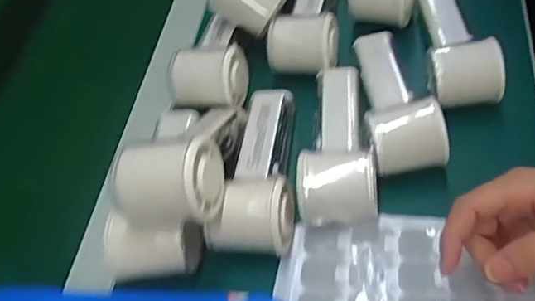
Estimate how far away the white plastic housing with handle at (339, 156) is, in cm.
42.9
